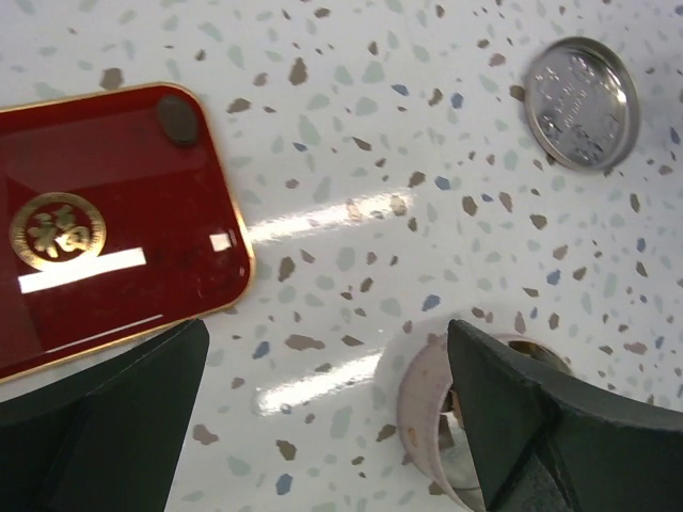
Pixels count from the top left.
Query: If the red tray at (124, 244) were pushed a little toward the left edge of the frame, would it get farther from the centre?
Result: yes
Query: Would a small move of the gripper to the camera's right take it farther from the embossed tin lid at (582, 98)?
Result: no
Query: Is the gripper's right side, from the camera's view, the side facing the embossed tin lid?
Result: yes
